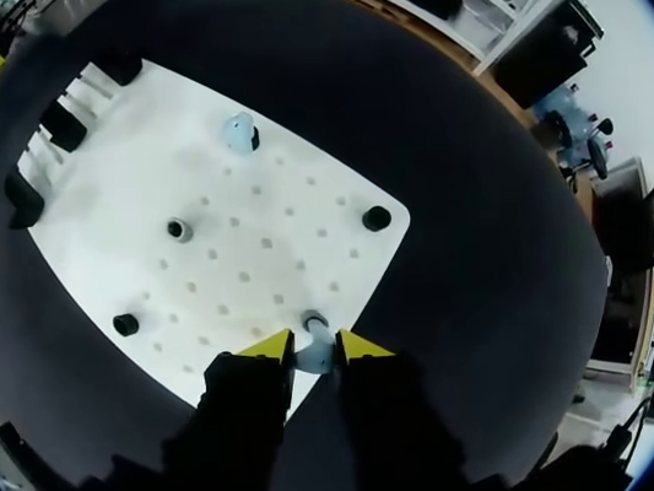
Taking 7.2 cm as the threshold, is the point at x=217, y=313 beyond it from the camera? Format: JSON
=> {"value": true}
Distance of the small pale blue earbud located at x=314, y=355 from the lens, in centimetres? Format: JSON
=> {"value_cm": 9.6}
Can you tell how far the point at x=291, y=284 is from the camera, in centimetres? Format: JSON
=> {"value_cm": 13.0}
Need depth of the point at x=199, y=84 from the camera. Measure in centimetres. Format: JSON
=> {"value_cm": 13.2}
